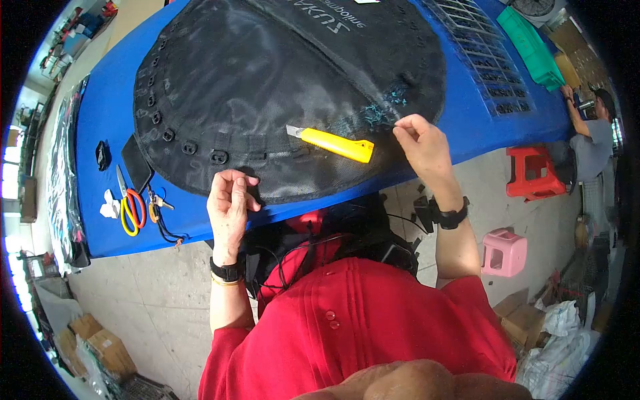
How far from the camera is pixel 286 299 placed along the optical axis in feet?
0.78

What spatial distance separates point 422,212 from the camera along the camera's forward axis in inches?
12.92

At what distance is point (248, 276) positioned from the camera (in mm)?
361

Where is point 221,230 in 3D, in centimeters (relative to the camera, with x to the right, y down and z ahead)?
(-15.3, 5.6, 29.6)

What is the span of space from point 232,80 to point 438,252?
22.43 inches

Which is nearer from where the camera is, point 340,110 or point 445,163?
point 445,163

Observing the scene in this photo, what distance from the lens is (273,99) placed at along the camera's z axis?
0.37m

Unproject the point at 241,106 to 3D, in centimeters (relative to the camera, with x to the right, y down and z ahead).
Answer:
(-15.7, -18.3, 37.4)

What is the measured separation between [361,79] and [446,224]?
0.32 metres

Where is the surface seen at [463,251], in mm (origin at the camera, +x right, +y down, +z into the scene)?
(255, 98, 282)

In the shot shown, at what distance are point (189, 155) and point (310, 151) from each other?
25.4cm

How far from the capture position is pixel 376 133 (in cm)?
36.8

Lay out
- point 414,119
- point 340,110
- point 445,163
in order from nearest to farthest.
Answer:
point 445,163 < point 414,119 < point 340,110

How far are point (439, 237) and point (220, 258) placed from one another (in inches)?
15.59

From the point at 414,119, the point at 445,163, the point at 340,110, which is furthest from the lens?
the point at 340,110

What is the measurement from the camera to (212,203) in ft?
0.95

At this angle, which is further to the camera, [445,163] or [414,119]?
[414,119]

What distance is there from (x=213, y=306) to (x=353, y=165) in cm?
38.3

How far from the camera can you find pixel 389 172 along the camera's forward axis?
1.380ft

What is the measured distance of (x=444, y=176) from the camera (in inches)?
10.40

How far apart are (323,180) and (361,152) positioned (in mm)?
84

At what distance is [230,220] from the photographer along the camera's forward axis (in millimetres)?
295

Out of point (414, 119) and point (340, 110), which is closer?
point (414, 119)
